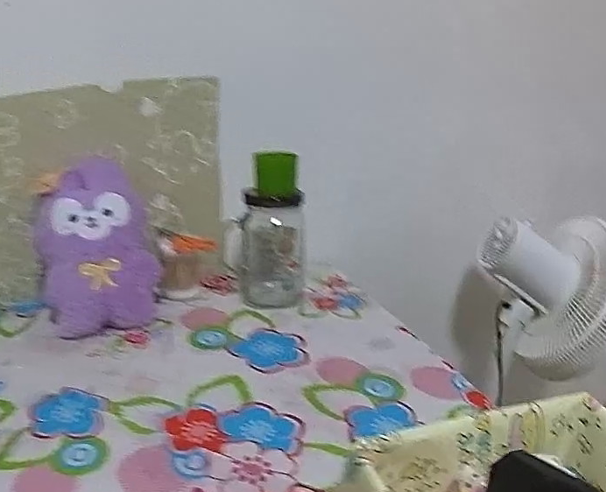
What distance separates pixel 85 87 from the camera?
0.631m

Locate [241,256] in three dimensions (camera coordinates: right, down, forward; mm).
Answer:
(-75, 12, 660)

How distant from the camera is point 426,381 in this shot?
1.709ft

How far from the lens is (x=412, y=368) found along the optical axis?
544 millimetres

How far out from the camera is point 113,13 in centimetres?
61.9

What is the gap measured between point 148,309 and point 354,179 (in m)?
0.380

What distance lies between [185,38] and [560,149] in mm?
724

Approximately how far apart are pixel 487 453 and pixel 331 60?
602 millimetres

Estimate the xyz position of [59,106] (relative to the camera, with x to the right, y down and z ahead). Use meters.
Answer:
(-0.293, -0.193, 0.624)

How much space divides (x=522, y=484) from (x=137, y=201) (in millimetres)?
602

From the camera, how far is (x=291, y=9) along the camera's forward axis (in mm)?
710

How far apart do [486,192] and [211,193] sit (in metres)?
0.492

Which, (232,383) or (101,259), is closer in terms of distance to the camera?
(232,383)

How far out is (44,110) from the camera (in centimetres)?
61.7

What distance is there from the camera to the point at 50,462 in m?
0.367

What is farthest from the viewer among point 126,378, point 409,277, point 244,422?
point 409,277

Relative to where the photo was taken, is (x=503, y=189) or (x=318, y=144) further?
(x=503, y=189)

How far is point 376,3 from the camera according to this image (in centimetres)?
75.6

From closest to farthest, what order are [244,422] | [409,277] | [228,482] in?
[228,482]
[244,422]
[409,277]

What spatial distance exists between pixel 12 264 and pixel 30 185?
0.112 metres

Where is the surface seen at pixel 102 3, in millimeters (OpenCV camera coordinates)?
(-232, -325, 609)

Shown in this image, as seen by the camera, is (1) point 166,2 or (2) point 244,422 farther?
(1) point 166,2

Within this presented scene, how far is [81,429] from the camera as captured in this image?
16.18 inches
